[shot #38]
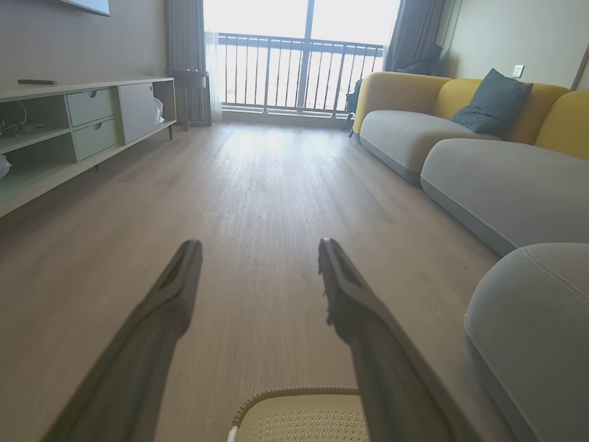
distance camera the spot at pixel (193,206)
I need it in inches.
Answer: 55.2 inches
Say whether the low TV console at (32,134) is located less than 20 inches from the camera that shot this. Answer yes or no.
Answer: no
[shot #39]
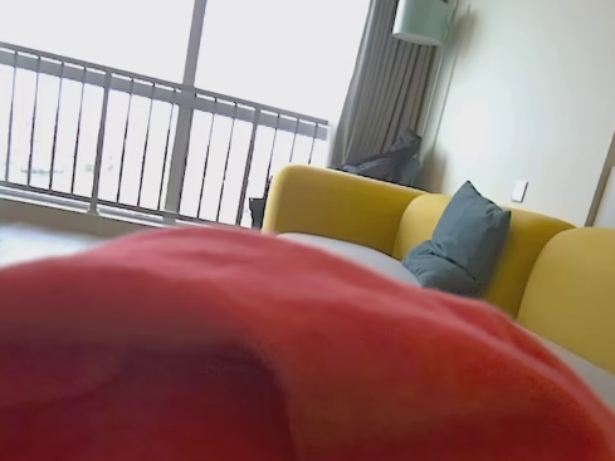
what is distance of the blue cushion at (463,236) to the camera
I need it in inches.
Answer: 78.0 inches
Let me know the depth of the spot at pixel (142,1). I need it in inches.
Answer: 143.9 inches
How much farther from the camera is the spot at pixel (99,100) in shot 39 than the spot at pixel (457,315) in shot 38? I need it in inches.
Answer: 107.3 inches
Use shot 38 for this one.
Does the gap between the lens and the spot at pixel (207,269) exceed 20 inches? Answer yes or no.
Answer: yes
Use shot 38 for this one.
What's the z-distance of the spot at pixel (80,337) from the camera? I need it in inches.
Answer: 27.6 inches
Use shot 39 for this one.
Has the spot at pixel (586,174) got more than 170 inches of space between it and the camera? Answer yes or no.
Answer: no
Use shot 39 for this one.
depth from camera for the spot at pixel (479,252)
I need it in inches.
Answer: 74.8 inches
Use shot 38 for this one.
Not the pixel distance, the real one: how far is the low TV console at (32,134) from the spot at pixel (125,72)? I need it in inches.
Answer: 58.3 inches
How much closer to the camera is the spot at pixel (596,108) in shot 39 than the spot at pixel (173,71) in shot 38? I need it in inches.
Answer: 21.1 inches
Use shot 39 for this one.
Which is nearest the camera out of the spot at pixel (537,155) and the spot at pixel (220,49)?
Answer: the spot at pixel (537,155)
